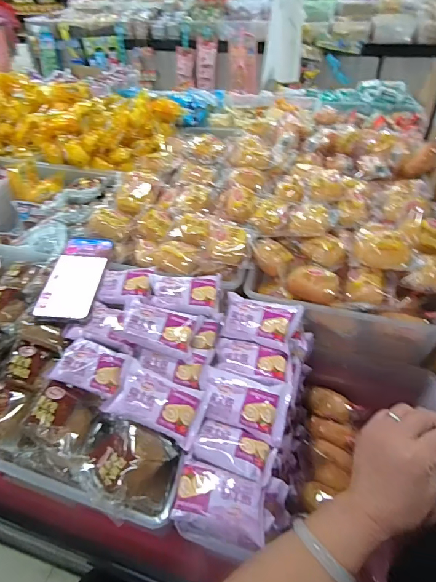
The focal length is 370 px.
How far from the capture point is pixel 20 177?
79.9 cm

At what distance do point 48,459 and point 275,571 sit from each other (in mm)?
277

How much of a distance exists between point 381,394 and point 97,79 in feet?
3.710

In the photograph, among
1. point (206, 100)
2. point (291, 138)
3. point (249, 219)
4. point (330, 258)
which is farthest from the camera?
point (206, 100)

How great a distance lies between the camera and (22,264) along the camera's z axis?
1.989 feet

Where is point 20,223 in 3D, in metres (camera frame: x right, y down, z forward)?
(-0.411, -0.141, 0.771)

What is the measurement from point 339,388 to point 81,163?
710 mm

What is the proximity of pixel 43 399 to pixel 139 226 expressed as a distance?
325 mm

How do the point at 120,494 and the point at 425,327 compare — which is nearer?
the point at 120,494

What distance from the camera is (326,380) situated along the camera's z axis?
0.607m

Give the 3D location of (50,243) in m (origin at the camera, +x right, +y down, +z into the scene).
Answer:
(-0.286, -0.081, 0.636)

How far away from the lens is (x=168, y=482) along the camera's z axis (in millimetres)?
431

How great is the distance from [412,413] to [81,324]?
40.9 centimetres

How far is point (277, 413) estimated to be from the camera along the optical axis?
1.425ft

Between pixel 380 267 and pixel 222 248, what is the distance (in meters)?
0.231

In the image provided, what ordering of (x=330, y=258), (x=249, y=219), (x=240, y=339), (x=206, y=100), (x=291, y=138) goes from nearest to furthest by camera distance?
(x=240, y=339) < (x=330, y=258) < (x=249, y=219) < (x=291, y=138) < (x=206, y=100)

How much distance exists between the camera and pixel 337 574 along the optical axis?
1.140 ft

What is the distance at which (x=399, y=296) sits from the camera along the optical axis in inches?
22.08

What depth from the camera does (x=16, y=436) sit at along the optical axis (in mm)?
466

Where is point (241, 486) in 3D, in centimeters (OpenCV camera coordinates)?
(2.5, 20.6, 40.7)

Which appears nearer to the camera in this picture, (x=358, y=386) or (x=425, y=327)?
(x=425, y=327)

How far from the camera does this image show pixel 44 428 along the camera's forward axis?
446mm

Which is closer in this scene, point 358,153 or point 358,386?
point 358,386
